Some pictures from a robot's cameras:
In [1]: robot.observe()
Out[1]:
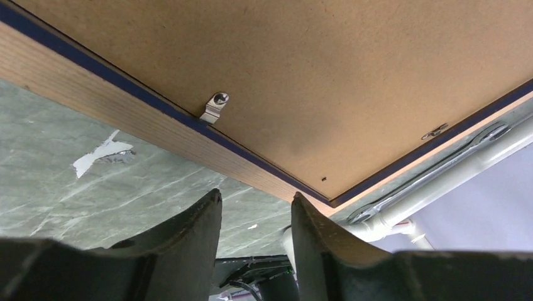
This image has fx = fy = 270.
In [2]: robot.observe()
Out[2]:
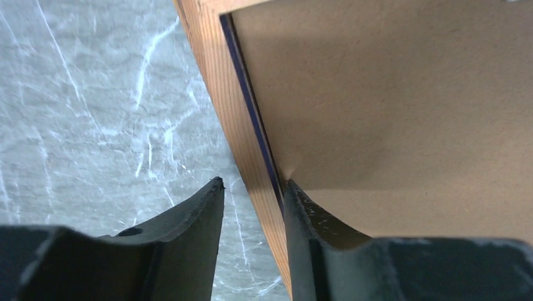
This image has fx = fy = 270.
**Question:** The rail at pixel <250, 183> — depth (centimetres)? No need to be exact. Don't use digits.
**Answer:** Sixteen centimetres.

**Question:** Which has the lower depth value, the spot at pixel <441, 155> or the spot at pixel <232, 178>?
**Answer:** The spot at pixel <441, 155>.

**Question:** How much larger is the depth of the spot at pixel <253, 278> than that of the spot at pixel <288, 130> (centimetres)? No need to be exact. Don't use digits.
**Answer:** Ten centimetres.

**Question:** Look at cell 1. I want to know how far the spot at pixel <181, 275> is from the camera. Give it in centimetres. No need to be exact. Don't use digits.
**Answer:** Nine centimetres.

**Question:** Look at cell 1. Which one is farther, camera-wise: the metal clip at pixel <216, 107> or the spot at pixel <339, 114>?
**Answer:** The spot at pixel <339, 114>.

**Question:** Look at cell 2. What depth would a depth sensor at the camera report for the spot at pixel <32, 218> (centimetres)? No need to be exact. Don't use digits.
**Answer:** Twenty-four centimetres.

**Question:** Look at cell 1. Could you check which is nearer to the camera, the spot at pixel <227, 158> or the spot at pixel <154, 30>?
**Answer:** The spot at pixel <154, 30>.

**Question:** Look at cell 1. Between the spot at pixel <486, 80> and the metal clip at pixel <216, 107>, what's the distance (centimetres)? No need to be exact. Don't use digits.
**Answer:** Twenty centimetres.

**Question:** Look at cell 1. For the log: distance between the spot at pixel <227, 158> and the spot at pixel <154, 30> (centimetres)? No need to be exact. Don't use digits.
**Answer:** Seven centimetres.

